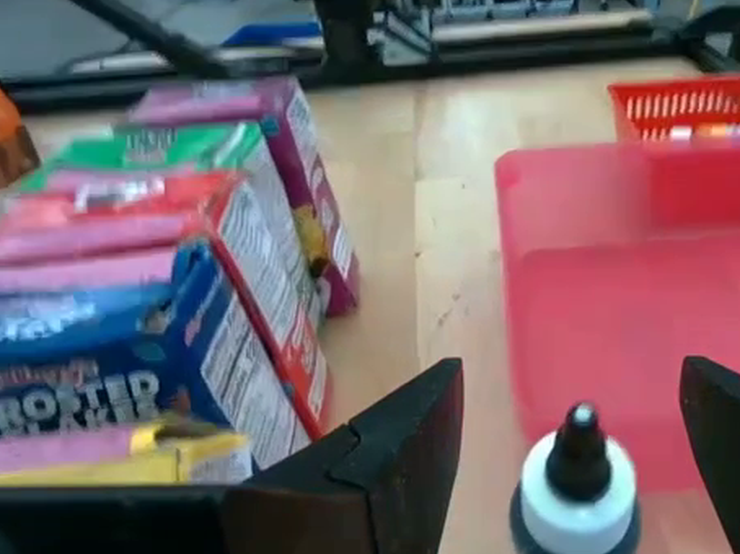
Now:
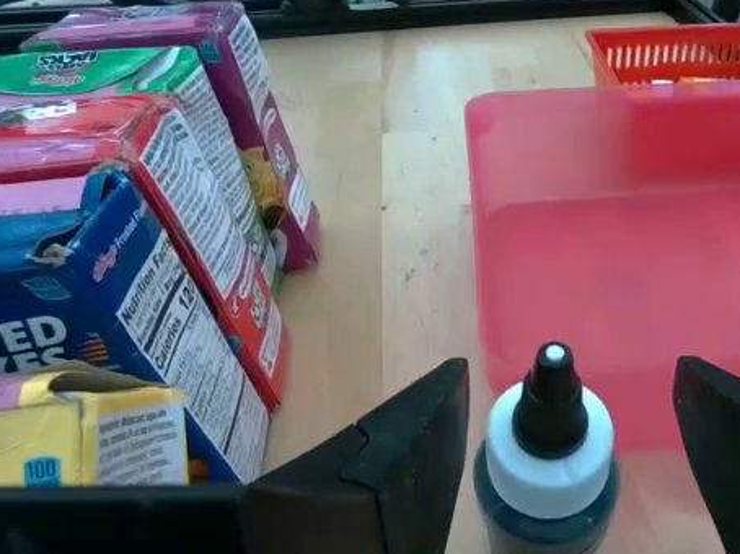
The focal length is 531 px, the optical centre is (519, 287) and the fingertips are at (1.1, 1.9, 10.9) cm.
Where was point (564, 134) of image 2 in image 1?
[586, 184]
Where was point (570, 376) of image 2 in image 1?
[596, 433]
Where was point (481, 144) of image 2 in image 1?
[509, 195]
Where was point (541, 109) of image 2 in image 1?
[565, 162]
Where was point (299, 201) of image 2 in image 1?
[341, 251]
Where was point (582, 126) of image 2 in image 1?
[603, 176]
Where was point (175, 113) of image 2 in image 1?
[243, 185]
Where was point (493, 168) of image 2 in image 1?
[520, 218]
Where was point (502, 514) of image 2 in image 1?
out of view
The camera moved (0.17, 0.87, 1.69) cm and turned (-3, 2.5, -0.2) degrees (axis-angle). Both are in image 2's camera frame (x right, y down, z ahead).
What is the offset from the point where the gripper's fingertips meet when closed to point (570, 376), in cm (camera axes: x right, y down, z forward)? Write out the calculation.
In image 1: (596, 433)
Lens distortion: small
Corrected for the turn = (596, 433) rotated by (3, -2.5, 0.2) degrees = (571, 403)
Parallax in y = 403 − 376 = 27 px
Pixels from centre = 403 − 287 = 116 px
Depth = (focal length × move down − pixels from centre × move ahead) / parallax = (531 × 0.87 − 116 × 1.69) / 27 = (461.97 − 196.04) / 27 = 265.93 / 27 = 9.8 cm
Right of the camera = (x − centre x) × depth / focal length = (570 − 519) × 9.8 / 531 = 0.9 cm
Down from the camera = (y − centre y) × depth / focal length = (376 − 287) × 9.8 / 531 = 1.6 cm
Offset = (right, down, depth) − fingertips = (0.9, 1.6, 9.8) − (1.1, 1.9, 10.9) = (-0.2, -0.3, -1.1) cm
Between the fingers? yes
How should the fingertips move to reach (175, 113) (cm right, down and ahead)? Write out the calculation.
In image 1: (243, 185)
Lens distortion: small
Corrected for the turn = (243, 185) rotated by (3, -2.5, 0.2) degrees = (210, 152)
Parallax in y = 152 − 113 = 39 px
Pixels from centre = 152 − 287 = -135 px
Depth = (focal length × move down − pixels from centre × move ahead) / parallax = (531 × 0.87 − (-135) × 1.69) / 39 = (461.97 − (-228.15)) / 39 = 690.12 / 39 = 17.7 cm
Right of the camera ≈ -11.6 cm
Down from the camera ≈ -5.9 cm
Offset = (right, down, depth) − fingertips = (-11.6, -5.9, 17.7) − (1.1, 1.9, 10.9) = (-12.7, -7.8, 6.8) cm
Between the fingers? no
